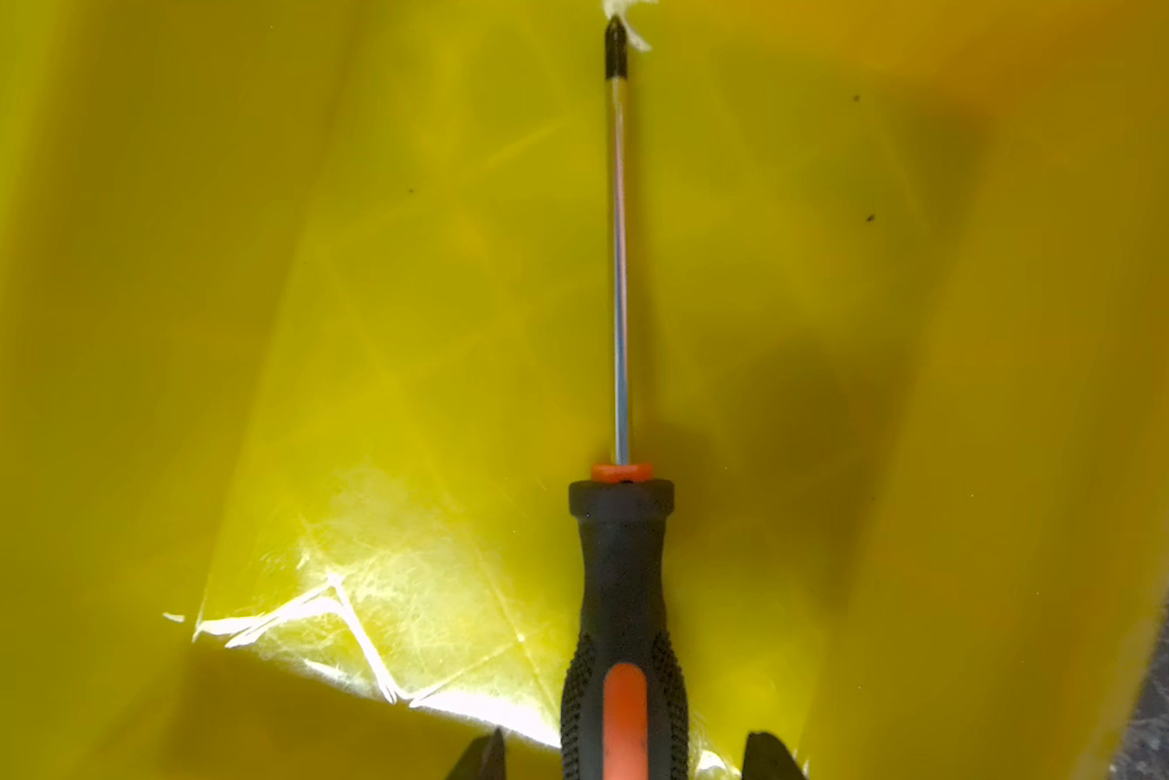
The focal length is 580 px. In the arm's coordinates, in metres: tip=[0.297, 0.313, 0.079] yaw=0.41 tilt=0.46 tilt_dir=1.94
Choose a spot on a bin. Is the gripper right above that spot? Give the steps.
Bin: pixel (109, 346)
Going straight down, the gripper lands at: (611, 686)
Gap right in the picture ≈ -0.079 m
Gap up in the picture ≈ 0.063 m
Picture right, in the arm's axes = (cos(yaw), sin(yaw)) = (cos(0.41), sin(0.41)) = (0.917, 0.399)
Picture up, in the arm's axes = (-sin(yaw), cos(yaw)) = (-0.399, 0.917)
Move = gap right · picture right + gap up · picture up = -0.079 · (0.917, 0.399) + 0.063 · (-0.399, 0.917) = (-0.098, 0.026) m
Goal = tip + move = (0.297, 0.313) + (-0.098, 0.026) = (0.199, 0.339) m
Length of the move = √((-0.098)² + 0.026²) = 0.101 m
Lined up (within 0.02 m)? 0.101 ≥ 0.02, so no
